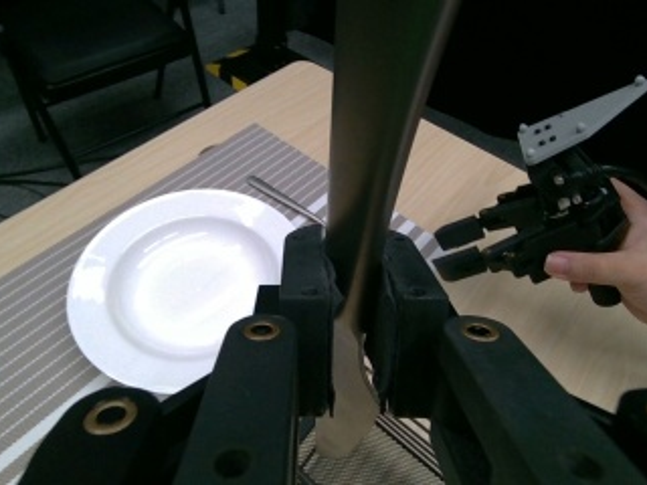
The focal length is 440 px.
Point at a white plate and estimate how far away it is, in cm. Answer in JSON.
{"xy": [174, 267], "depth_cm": 42.1}
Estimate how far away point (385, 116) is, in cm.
6.2
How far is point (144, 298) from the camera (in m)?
0.399
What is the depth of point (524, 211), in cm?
36.6
